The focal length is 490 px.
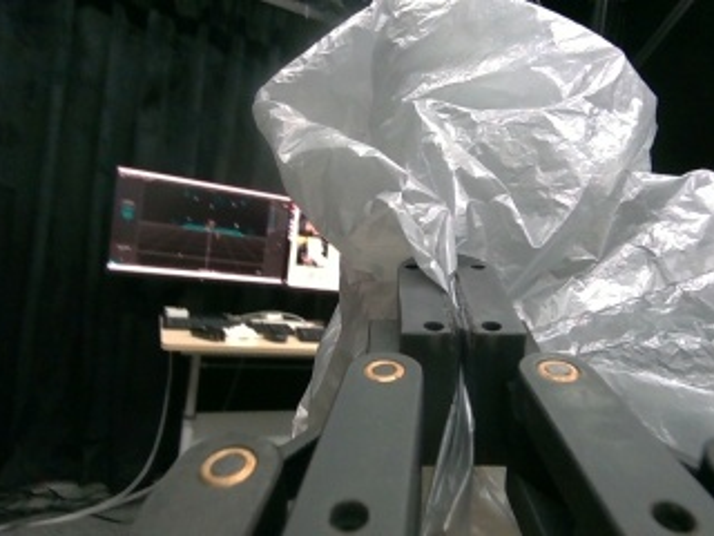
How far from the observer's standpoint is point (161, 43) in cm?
191.0

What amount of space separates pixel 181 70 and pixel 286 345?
117.8 centimetres

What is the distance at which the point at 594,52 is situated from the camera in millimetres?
177

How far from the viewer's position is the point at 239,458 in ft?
0.189

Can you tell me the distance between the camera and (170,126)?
75.89 inches

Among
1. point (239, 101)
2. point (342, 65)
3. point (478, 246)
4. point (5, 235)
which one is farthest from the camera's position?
point (239, 101)

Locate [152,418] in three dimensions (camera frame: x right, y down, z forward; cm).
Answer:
(-78.9, 58.7, 194.3)

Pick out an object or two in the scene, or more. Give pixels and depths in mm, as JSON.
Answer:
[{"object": "monitor", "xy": [204, 228], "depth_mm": 1770}, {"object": "desk", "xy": [215, 345], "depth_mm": 1438}, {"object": "bag", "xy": [543, 202], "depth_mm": 147}]

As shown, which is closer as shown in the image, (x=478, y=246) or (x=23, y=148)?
(x=478, y=246)

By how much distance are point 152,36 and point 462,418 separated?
7.136 ft

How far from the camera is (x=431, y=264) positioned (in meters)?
0.107

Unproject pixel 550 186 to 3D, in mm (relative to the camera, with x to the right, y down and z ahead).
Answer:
(62, -26, 150)

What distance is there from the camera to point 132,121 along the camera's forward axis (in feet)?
6.183

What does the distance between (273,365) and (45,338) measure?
82.4cm

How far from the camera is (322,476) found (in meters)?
0.053

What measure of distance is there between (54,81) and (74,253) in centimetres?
61.2

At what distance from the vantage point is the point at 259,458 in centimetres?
5.7

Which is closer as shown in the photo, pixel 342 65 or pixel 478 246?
pixel 478 246
